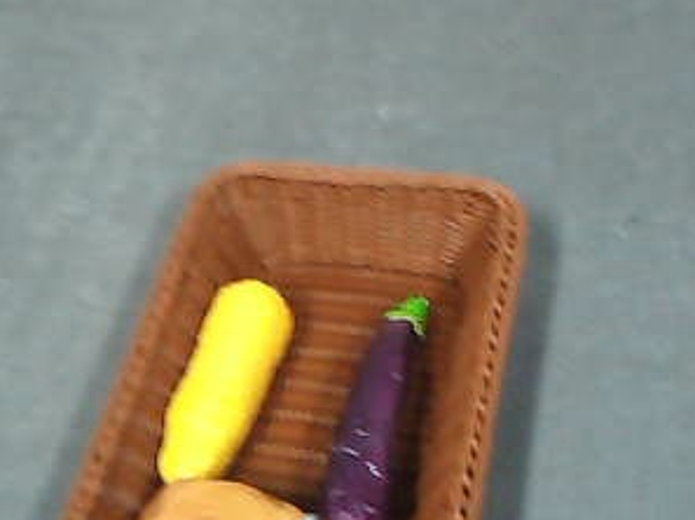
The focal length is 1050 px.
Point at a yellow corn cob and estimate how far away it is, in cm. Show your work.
Location: (244, 329)
Endpoints: (186, 370), (262, 402)
Apparent span = √((262 - 186)² + (402 - 370)²) = 82 px
True span ≈ 4.3 cm
Depth = focal length · true span / apparent span = 1050 · 4.3 / 82 = 55.1 cm
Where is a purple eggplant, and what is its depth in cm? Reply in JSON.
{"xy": [359, 471], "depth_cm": 51.2}
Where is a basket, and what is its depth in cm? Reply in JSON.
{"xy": [349, 237], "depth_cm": 62.8}
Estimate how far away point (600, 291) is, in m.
0.624
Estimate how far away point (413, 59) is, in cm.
75.8
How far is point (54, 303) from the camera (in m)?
0.660
